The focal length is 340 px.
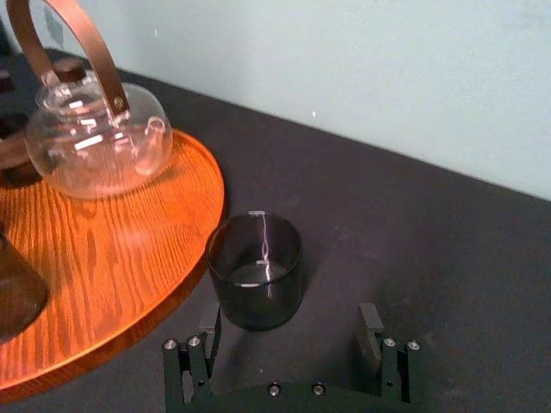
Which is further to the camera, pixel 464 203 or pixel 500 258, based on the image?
pixel 464 203

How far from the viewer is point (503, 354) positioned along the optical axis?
22.0 centimetres

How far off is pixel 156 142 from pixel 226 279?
0.173m

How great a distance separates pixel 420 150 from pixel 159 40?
0.429 meters

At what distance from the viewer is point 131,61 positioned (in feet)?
1.999

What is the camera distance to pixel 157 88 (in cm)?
55.8

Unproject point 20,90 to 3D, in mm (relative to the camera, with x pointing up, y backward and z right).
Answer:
(210, -582, -445)

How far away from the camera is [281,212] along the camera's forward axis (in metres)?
0.328

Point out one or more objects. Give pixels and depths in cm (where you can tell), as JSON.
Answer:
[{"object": "tray", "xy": [103, 258], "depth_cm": 29.6}, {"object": "glass", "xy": [256, 270]}]

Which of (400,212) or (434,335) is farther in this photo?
(400,212)

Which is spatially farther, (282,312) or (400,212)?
(400,212)

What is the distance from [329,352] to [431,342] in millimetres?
70

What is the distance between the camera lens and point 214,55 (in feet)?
1.572

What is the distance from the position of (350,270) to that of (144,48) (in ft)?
1.699

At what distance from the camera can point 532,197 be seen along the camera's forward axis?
0.322 metres

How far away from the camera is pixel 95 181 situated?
1.080ft

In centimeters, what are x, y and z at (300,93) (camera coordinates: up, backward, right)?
(15.0, -43.0, 2.9)

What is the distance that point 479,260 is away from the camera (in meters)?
0.274
